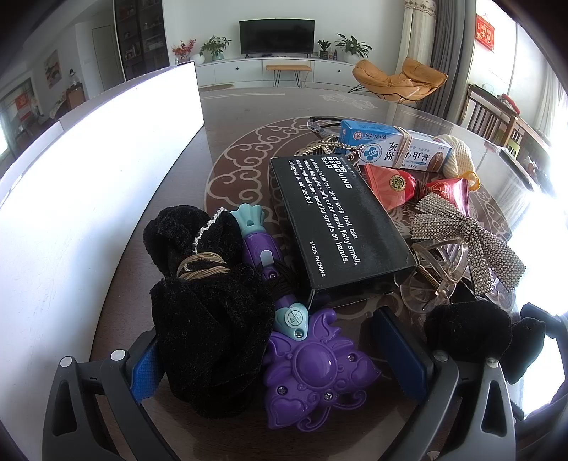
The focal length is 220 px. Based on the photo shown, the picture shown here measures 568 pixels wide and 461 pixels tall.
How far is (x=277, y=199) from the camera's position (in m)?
0.130

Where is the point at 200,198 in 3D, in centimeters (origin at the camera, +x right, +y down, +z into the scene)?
(-6.5, -4.0, 17.1)

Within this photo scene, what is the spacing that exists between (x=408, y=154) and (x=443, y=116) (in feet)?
8.312

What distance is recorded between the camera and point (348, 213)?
11.1 cm

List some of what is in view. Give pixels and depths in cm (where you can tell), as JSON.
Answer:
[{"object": "purple toy wand", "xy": [309, 369], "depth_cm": 8.0}, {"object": "long white panel", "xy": [88, 177]}]

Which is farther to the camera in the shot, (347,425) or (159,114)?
(159,114)

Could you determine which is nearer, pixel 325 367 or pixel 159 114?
pixel 325 367

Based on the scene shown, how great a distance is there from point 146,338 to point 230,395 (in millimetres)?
42

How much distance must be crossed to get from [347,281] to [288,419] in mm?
64

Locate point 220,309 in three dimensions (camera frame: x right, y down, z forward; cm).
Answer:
(-2.2, 2.5, 8.1)

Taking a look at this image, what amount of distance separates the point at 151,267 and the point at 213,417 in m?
0.104

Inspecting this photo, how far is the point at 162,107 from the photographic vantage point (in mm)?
158

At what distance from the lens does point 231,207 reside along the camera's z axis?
0.536 feet

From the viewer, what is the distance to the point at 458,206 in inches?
6.01

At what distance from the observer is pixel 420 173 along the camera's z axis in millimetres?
199

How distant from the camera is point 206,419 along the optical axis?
0.262ft

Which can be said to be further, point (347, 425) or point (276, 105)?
point (276, 105)

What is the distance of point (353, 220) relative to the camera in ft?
0.355
